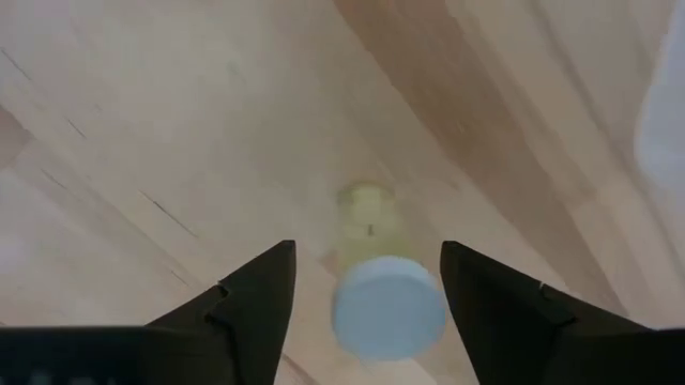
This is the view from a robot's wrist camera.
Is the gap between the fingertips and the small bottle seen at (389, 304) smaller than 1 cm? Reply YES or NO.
NO
